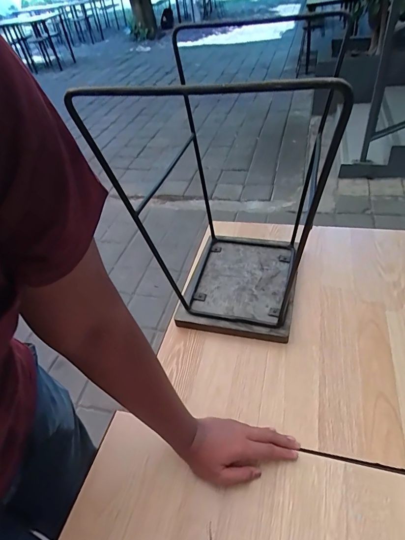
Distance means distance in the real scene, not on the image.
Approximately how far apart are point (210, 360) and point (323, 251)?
393mm

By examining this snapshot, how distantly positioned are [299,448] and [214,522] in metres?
0.165

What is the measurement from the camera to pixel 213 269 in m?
0.864

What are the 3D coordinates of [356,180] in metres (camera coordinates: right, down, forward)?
(1.112, -0.649, 2.532)

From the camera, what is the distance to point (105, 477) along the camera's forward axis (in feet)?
1.834

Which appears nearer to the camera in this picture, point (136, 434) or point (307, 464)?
point (307, 464)

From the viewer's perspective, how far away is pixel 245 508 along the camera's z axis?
0.494 m

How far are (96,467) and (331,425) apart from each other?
39.4 centimetres

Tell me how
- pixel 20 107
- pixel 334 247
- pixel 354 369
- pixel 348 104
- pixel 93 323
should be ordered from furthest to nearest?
pixel 334 247, pixel 354 369, pixel 93 323, pixel 348 104, pixel 20 107

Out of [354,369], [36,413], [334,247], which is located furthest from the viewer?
[334,247]

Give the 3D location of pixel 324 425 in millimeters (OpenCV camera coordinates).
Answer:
(204, 261, 588)

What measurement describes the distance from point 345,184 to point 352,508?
2379 mm

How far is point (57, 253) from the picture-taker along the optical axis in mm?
288

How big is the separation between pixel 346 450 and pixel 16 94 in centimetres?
61.9

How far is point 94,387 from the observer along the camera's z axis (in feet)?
4.736

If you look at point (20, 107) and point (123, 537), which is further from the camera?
point (123, 537)

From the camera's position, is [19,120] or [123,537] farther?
[123,537]

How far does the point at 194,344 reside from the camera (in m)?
0.739

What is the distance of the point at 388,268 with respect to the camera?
83.4 centimetres

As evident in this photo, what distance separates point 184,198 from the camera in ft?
8.803

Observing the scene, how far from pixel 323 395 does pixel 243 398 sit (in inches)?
5.69

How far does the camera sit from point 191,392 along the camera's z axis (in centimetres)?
65.0

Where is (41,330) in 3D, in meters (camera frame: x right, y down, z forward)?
(-0.186, 0.070, 0.404)
